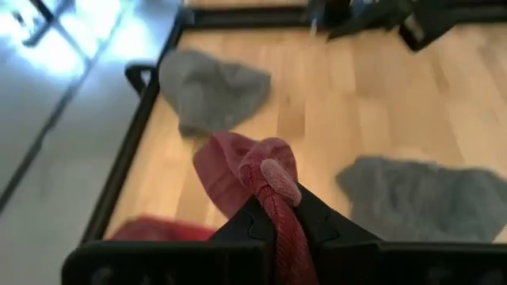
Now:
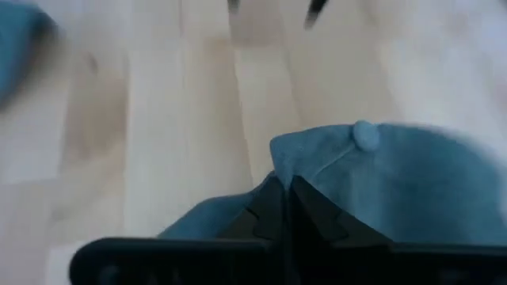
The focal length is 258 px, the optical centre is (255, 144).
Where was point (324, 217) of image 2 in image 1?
on the gripper
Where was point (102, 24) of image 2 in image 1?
[291, 83]
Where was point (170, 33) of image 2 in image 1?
[324, 89]
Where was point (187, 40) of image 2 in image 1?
[332, 93]
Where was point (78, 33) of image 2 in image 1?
[281, 86]
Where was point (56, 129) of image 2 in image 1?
[275, 127]
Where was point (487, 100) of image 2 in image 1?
out of view
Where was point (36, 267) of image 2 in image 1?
hidden
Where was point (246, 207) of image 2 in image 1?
on the gripper
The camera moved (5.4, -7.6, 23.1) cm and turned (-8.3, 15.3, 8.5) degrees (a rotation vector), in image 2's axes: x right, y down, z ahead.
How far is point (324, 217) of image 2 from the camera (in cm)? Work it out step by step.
In image 1: it moves with the camera, so can't triangulate
Depth: about 6.9 cm
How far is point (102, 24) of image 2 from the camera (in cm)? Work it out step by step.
In image 1: (291, 83)
Lens distortion: small
With the camera's turn undone = (291, 83) rotated by (8.3, -15.3, -8.5) degrees = (209, 42)
Parallax in x = 209 - 102 = 107 px
Pixels from centre = 209 - 255 = -46 px
Depth = (focal length * move right - pixels from centre * move ahead) / parallax = (258 * 5.4 - (-46) * 23.1) / 107 = (1393.2 - (-1062.6)) / 107 = 2455.8 / 107 = 23.0 cm
